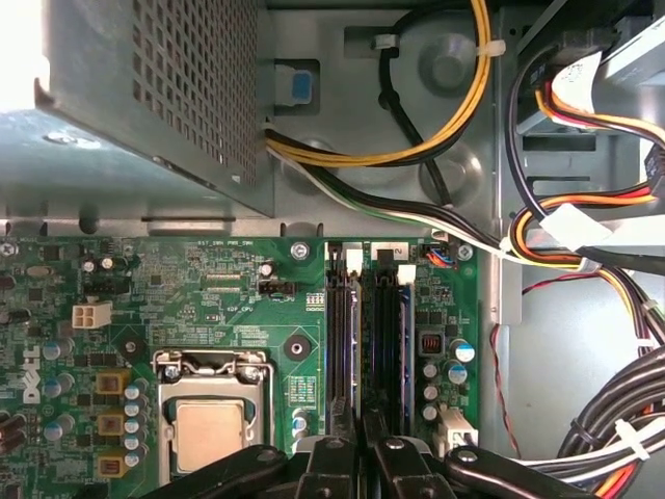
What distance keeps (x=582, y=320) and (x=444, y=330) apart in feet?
0.24

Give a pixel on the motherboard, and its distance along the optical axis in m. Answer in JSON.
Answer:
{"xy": [208, 300], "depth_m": 0.184}

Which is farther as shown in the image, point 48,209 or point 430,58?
point 430,58

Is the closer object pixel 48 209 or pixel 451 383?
pixel 48 209

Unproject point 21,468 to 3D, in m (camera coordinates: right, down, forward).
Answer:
(-0.141, 0.097, 0.186)

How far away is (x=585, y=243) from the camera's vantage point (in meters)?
0.12

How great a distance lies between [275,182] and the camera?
0.19 metres

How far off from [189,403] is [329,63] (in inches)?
6.58

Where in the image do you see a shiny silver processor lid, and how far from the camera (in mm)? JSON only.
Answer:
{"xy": [212, 431], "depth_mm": 179}

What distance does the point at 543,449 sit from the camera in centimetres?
19.8

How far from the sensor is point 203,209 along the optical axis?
15.5cm

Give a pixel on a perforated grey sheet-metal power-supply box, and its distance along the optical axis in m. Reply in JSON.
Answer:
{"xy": [157, 94], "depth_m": 0.068}

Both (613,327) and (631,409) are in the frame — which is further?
(613,327)

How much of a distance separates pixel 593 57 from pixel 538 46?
51 mm

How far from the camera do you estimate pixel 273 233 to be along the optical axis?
0.624ft

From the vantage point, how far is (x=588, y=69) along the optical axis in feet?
0.40

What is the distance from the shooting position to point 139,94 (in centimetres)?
6.2

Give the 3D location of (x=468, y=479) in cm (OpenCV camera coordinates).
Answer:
(2.9, 4.8, 8.7)

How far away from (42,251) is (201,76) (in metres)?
0.14

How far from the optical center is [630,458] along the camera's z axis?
0.13 meters
